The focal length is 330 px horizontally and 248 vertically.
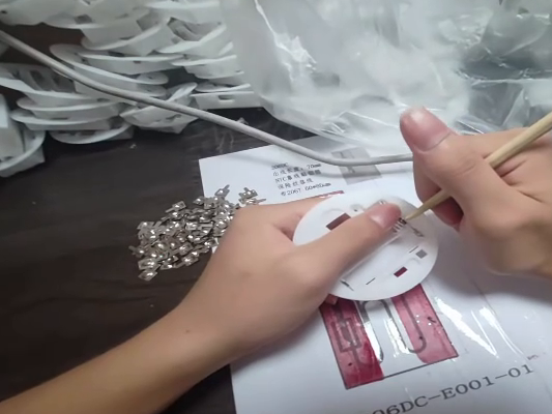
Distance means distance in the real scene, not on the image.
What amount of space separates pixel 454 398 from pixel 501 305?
67mm

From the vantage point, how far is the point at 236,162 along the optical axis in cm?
29.6

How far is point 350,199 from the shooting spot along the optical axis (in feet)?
0.510

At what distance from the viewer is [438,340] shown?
142 millimetres

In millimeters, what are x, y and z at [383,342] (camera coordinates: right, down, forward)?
(52, 93, 151)

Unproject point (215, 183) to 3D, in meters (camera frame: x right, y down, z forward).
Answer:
(-0.041, -0.022, 0.284)

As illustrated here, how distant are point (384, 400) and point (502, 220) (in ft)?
0.413

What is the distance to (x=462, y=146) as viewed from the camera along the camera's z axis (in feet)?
0.325

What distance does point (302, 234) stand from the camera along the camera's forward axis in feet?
0.503

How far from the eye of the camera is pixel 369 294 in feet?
0.468

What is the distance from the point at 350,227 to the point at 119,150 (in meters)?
0.272

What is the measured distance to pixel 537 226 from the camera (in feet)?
0.314

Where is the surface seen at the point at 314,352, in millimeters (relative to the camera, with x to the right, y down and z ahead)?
(17, 100, 162)

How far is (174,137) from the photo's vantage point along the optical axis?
34.8 centimetres

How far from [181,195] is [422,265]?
0.207 m

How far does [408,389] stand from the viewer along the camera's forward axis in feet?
0.429
